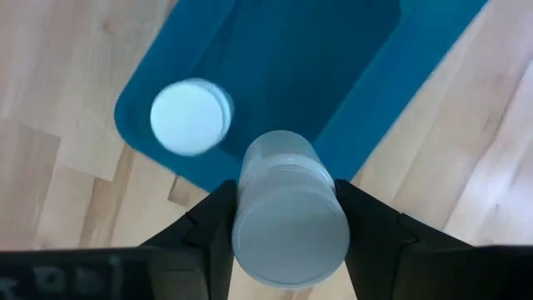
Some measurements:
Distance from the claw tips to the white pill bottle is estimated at 0.032 m.
